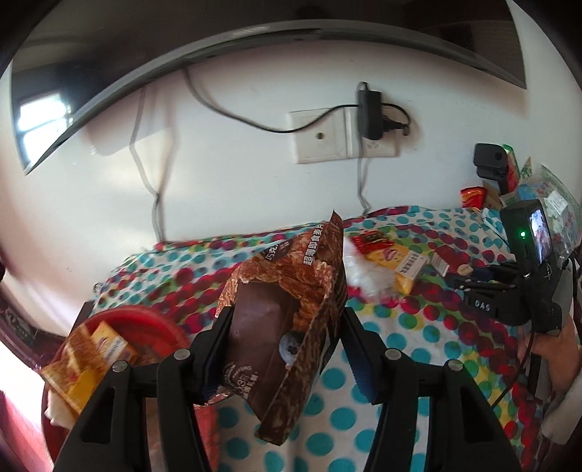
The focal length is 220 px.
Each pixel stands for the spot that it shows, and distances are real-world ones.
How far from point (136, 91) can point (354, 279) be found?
16.99 inches

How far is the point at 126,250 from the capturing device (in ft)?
1.376

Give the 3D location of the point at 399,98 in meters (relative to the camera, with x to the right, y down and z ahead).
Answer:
(0.177, -0.241, 0.261)

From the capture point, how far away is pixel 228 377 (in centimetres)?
7.7

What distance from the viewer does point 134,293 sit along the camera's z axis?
322 millimetres

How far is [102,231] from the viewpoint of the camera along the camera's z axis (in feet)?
1.253

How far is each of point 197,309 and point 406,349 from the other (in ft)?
0.876

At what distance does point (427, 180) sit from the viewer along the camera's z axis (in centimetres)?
35.3

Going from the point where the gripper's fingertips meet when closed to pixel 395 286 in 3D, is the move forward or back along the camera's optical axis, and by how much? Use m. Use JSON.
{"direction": "forward", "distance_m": 0.112}

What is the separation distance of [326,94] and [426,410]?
405 millimetres

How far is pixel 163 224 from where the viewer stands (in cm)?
38.7

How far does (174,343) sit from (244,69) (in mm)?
381

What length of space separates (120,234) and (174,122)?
0.913ft

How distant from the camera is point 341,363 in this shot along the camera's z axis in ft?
0.668

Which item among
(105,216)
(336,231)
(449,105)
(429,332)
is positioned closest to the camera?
(336,231)

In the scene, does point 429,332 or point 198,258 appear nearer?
point 429,332

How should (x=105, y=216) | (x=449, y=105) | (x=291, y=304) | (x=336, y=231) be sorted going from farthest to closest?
(x=105, y=216)
(x=449, y=105)
(x=336, y=231)
(x=291, y=304)

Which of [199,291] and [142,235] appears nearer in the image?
[199,291]

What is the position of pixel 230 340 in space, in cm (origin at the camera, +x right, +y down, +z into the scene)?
(-2.4, 3.8, 8.8)

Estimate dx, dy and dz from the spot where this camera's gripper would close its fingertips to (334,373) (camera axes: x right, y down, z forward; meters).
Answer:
(0.047, 0.089, 0.065)

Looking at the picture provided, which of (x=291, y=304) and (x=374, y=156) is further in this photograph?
(x=374, y=156)

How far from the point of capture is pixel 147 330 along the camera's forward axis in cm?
25.4

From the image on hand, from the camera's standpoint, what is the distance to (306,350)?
0.253 ft

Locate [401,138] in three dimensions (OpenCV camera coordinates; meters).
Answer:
(0.189, -0.187, 0.304)

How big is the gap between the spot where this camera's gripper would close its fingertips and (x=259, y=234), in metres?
0.282

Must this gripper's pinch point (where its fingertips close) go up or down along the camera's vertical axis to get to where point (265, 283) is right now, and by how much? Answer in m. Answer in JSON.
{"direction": "up", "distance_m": 0.020}

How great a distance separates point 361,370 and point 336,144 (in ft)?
1.032
